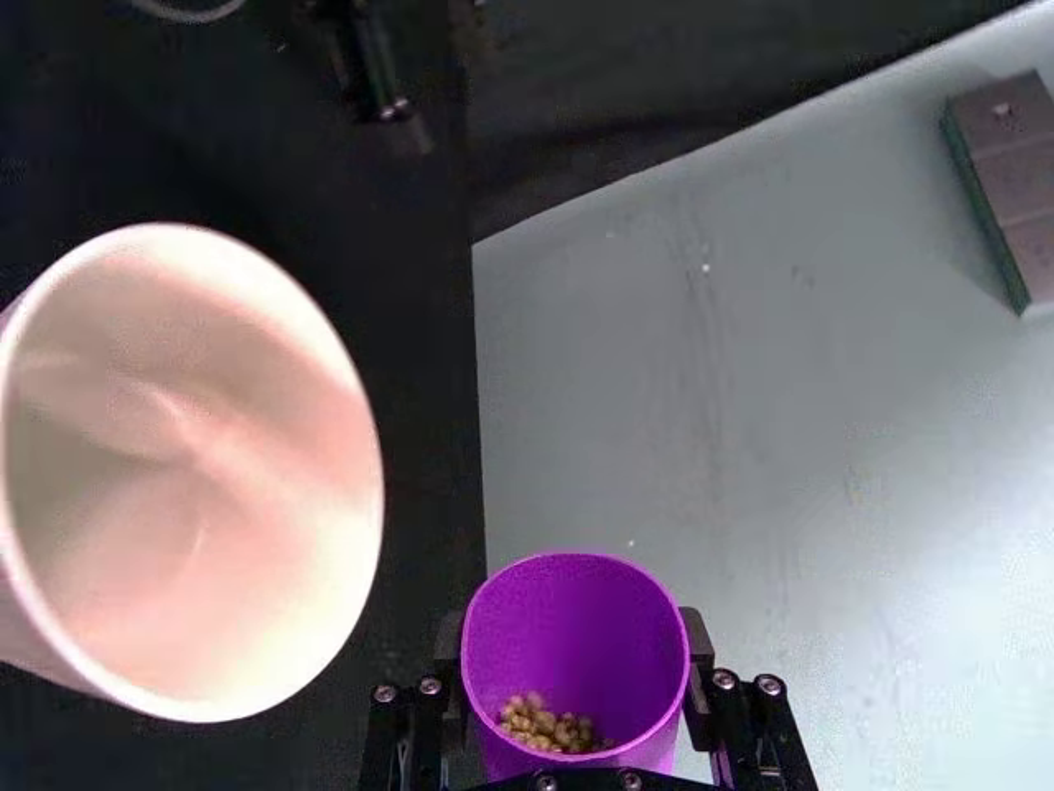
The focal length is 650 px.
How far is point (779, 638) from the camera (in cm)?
64.2
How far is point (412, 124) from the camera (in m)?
0.282
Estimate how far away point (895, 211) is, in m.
0.729
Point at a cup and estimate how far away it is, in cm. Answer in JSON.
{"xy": [191, 490], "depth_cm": 23.9}
